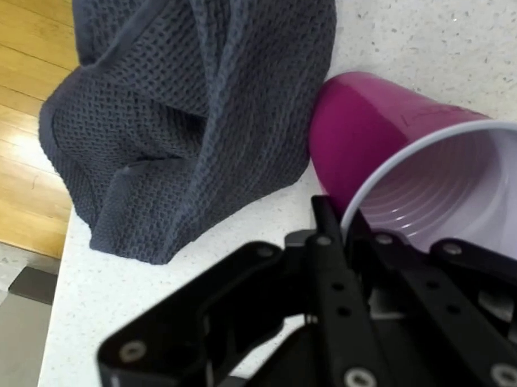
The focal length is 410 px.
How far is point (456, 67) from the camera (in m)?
0.24
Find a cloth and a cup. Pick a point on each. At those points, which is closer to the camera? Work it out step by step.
Cloth: at (174, 119), depth ≈ 22.2 cm
Cup: at (430, 198), depth ≈ 20.1 cm
Depths: 20.1 < 22.2
Answer: cup
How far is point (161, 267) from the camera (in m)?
0.33
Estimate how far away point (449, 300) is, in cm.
9.0
